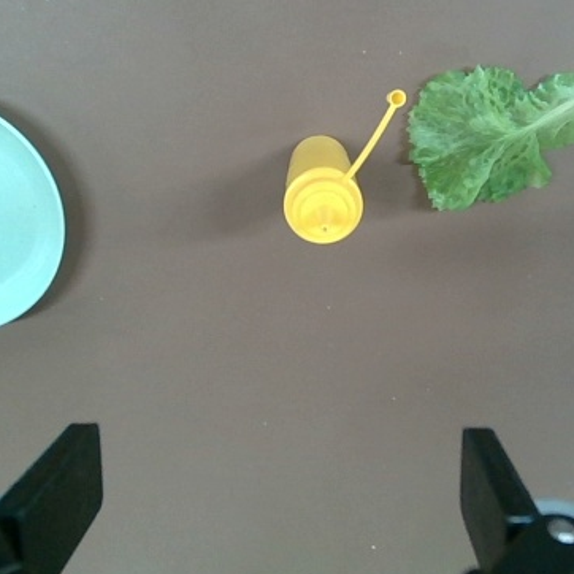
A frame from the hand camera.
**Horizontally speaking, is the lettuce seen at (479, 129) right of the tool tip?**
yes

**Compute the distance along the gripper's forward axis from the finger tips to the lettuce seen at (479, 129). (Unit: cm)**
About 32.8 cm.

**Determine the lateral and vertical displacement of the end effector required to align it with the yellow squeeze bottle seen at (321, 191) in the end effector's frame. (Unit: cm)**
Right by 0.9 cm / up by 5.3 cm.

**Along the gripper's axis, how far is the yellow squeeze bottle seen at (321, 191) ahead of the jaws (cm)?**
20.2 cm.

